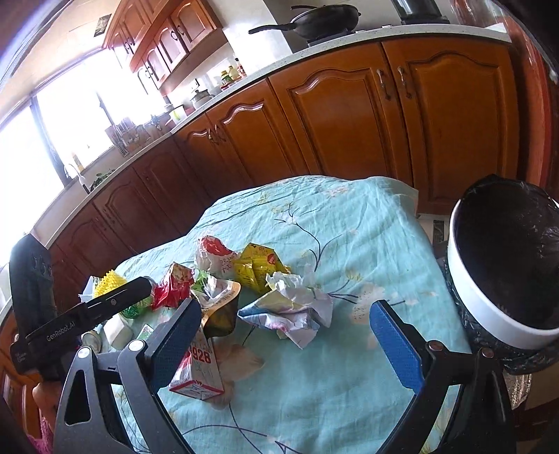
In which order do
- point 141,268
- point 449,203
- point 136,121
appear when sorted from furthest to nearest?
point 136,121 → point 449,203 → point 141,268

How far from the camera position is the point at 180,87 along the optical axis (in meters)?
1.52

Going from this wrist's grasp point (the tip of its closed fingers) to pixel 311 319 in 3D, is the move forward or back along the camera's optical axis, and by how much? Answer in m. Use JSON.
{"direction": "forward", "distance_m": 0.042}

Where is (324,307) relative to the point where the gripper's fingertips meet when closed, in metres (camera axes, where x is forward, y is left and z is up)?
(0.044, -0.033, -0.021)

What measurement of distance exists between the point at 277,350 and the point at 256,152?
100.2 cm

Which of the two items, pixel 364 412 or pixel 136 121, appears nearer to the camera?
pixel 364 412

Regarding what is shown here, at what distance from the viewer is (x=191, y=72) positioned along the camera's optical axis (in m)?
1.34

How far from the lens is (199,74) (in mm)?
1335

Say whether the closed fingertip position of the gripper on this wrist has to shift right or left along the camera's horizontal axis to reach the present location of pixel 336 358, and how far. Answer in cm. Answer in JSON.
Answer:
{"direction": "right", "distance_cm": 4.3}

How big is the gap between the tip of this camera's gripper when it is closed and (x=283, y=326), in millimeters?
41

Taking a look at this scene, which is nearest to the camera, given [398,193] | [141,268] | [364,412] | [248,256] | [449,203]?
[364,412]

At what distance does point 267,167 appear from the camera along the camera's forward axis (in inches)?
41.57

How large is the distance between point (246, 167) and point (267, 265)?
40.20 inches

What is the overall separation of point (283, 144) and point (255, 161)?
221mm

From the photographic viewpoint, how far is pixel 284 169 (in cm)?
101.4

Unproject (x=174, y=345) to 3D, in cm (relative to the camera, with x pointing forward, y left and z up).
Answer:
(8.1, 5.0, -4.8)

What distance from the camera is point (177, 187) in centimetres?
134.5

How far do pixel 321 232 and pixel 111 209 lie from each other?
1333 millimetres

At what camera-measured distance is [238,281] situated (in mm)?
250

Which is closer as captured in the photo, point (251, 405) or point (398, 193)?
point (251, 405)

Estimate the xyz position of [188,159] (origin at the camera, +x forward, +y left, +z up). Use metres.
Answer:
(1.334, 0.673, 0.570)

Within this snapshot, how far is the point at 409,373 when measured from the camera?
2.44 inches

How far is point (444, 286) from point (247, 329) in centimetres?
20.4

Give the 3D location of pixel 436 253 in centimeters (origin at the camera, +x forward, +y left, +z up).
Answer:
(18.7, -16.3, -1.4)

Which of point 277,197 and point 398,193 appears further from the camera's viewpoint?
point 277,197

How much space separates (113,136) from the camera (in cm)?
115.1

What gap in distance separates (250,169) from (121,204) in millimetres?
850
